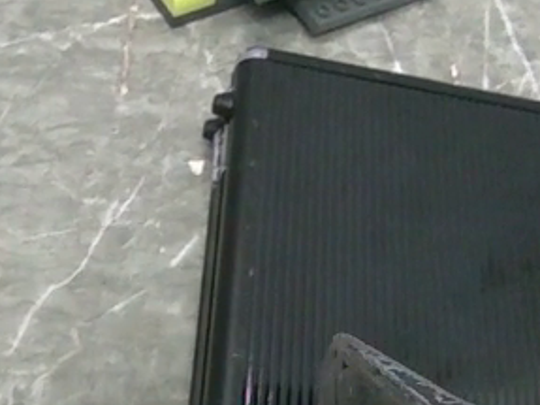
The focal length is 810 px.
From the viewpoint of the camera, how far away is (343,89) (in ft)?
1.530

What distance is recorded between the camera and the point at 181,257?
1.505ft

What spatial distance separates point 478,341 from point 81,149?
0.240m

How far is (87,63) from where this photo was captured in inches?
20.01

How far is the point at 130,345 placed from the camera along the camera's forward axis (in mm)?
423

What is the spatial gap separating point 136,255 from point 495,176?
198 millimetres

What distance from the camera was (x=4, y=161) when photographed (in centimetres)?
45.6

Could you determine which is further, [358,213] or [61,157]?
[61,157]

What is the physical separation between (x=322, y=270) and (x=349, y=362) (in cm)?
27.1

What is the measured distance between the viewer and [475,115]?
0.483 metres

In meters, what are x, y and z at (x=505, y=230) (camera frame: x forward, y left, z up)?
(0.448, -0.118, -0.015)

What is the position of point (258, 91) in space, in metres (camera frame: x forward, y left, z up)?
(0.449, 0.008, 0.059)

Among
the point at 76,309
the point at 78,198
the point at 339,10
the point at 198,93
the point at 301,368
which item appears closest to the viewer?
the point at 301,368

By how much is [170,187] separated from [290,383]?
15.7 centimetres

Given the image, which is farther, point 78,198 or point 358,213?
point 78,198

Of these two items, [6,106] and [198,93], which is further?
[198,93]

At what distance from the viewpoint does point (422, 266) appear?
0.423m

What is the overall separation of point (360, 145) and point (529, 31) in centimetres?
24.6

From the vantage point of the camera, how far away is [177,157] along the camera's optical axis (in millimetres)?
492

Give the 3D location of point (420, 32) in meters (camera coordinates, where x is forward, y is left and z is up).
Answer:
(0.603, -0.101, 0.117)

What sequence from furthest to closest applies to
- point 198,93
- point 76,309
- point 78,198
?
point 198,93 > point 78,198 > point 76,309

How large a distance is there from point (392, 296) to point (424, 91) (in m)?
0.132

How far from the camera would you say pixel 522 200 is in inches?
18.17
